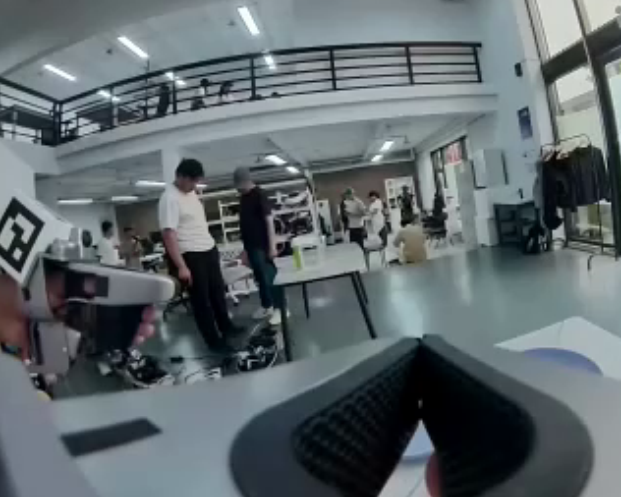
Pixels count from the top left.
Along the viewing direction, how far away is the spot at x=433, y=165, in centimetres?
544.7 cm
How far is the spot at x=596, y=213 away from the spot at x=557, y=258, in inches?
32.0 in
